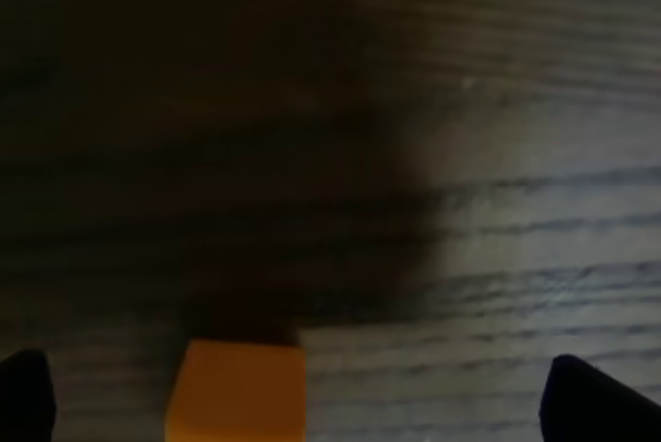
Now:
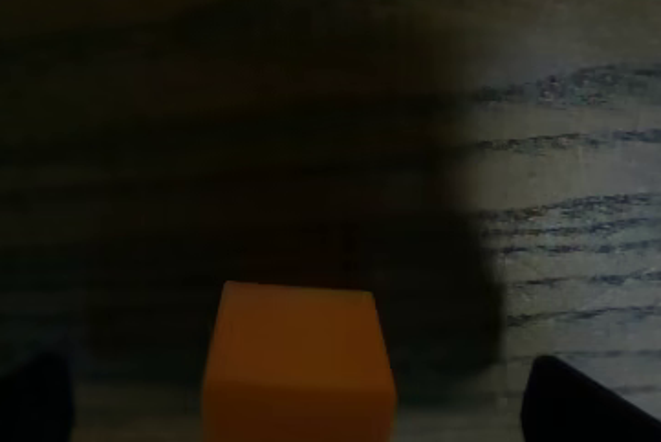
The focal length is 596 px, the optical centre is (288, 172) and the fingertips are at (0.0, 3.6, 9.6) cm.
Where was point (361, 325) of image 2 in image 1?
[289, 378]
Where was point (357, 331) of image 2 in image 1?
[286, 383]
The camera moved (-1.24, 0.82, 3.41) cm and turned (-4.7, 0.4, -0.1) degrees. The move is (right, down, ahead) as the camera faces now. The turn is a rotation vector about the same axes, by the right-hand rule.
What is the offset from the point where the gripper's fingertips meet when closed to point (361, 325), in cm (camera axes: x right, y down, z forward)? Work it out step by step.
Same point in image 1: (289, 378)
Lens distortion: small
Corrected for the turn = (289, 378) rotated by (4.7, -0.4, 0.1) degrees = (285, 325)
Shift in x = 285 − 361 = -76 px
Pixels from centre = 285 − 288 = -3 px
Depth = (focal length × move right − pixels from centre × move ahead) ÷ shift = (596 × (-1.24) − (-3) × 3.41) ÷ (-76) = (-739.04 − (-10.23)) ÷ (-76) = -728.81 ÷ (-76) = 9.6 cm
Right of the camera = (x − centre x) × depth ÷ focal length = (361 − 288) × 9.6 ÷ 596 = 1.2 cm
Down from the camera = (y − centre y) × depth ÷ focal length = (325 − 172) × 9.6 ÷ 596 = 2.5 cm
Offset = (right, down, depth) − fingertips = (1.2, 2.5, 9.6) − (0.0, 3.6, 9.6) = (1.2, -1.1, 0.0) cm
Between the fingers? maybe
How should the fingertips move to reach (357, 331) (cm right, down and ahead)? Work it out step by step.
Same point in image 1: (286, 383)
Lens distortion: small
Corrected for the turn = (286, 383) rotated by (4.7, -0.4, 0.1) degrees = (282, 329)
Shift in x = 282 − 357 = -75 px
Pixels from centre = 282 − 288 = -6 px
Depth = (focal length × move right − pixels from centre × move ahead) ÷ shift = (596 × (-1.24) − (-6) × 3.41) ÷ (-75) = (-739.04 − (-20.46)) ÷ (-75) = -718.58 ÷ (-75) = 9.6 cm
Right of the camera = (x − centre x) × depth ÷ focal length = (357 − 288) × 9.6 ÷ 596 = 1.1 cm
Down from the camera = (y − centre y) × depth ÷ focal length = (331 − 172) × 9.6 ÷ 596 = 2.6 cm
Offset = (right, down, depth) − fingertips = (1.1, 2.6, 9.6) − (0.0, 3.6, 9.6) = (1.1, -1.0, 0.0) cm
Between the fingers? yes
